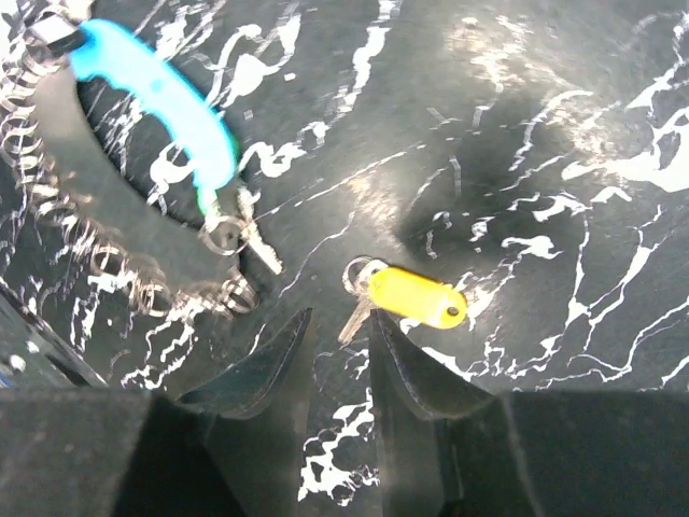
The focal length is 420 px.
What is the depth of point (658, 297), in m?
0.177
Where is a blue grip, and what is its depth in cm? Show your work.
Location: (115, 56)
Opposite edges: (87, 39), (235, 172)
Apparent size = √((235 - 87)² + (172 - 39)²) = 199 px
Real size ≈ 10.6 cm
Distance from the camera = focal length × real size / apparent size = 420 × 10.6 / 199 = 22.4 cm
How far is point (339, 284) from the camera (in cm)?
22.6
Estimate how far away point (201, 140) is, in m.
0.216
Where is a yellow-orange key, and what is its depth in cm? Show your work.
Location: (398, 291)
Opposite edges: (369, 282), (465, 314)
Apparent size = √((465 - 369)² + (314 - 282)²) = 101 px
Real size ≈ 5.0 cm
Distance from the camera = focal length × real size / apparent size = 420 × 5.0 / 101 = 20.8 cm
